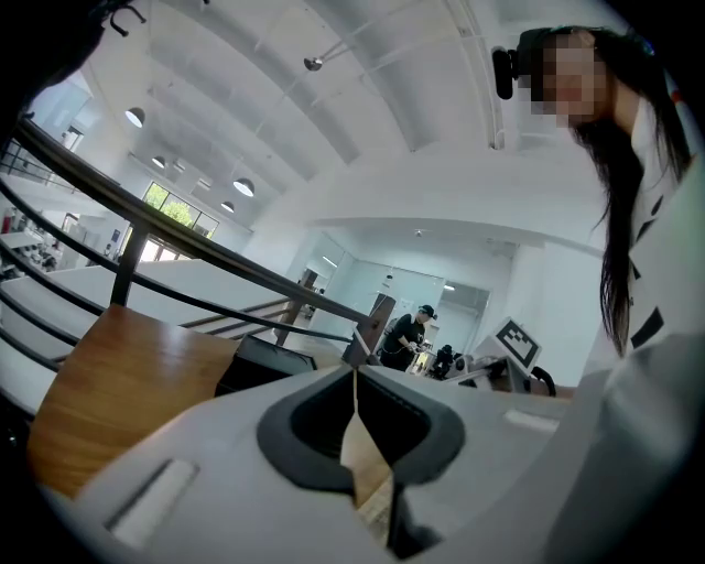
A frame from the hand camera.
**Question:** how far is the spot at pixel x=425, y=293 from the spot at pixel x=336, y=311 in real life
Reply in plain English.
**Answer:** Best guess: 9.5 ft.

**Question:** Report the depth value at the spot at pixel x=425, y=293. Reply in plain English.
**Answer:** Its depth is about 11.6 ft.

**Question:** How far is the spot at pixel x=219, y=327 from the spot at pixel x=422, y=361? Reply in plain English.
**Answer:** About 20.3 ft.

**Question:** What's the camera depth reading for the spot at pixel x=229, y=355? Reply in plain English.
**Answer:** It's 1.5 ft away.

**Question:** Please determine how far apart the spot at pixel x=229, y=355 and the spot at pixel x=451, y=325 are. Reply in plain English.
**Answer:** roughly 21.3 ft

